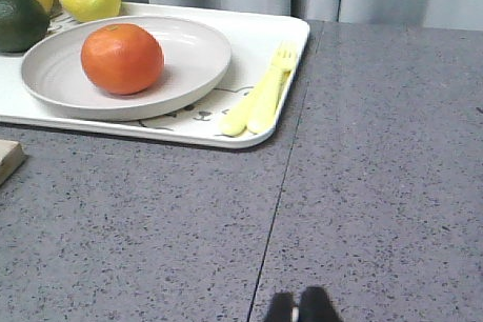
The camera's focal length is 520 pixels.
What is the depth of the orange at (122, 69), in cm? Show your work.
Physical span ≈ 6.4 cm
Edge pixels: (122, 23), (122, 94)
Span in the image = 94 - 23 = 71 px
Depth = focal length · physical span / span in the image = 520 · 6.4 / 71 = 46.9 cm
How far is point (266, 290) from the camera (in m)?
0.325
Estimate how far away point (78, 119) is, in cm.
46.8
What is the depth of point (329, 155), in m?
0.441
